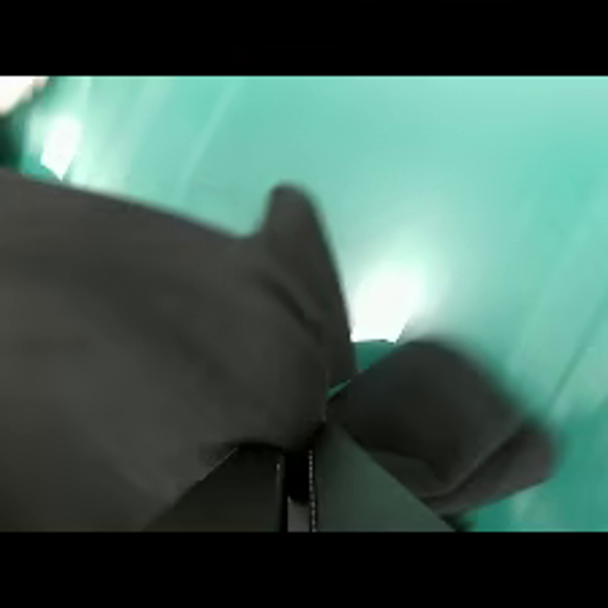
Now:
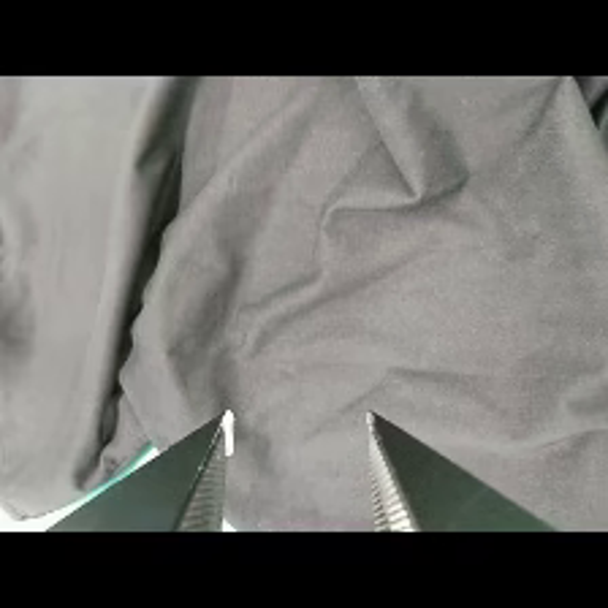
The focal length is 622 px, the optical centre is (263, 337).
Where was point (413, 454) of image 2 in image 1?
on the gripper
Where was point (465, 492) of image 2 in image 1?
on the gripper
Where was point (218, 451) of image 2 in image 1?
on the gripper
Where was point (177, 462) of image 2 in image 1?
on the gripper
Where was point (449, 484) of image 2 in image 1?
on the gripper
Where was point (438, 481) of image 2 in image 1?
on the gripper
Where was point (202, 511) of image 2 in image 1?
on the gripper
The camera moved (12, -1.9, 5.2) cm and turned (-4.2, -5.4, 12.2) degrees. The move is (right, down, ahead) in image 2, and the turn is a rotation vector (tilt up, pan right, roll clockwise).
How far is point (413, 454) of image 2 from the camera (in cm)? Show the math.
Same point in image 1: it moves with the camera, so can't triangulate
Estimated depth ≈ 14.1 cm
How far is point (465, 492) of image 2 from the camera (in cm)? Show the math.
Same point in image 1: it moves with the camera, so can't triangulate
Estimated depth ≈ 12.1 cm
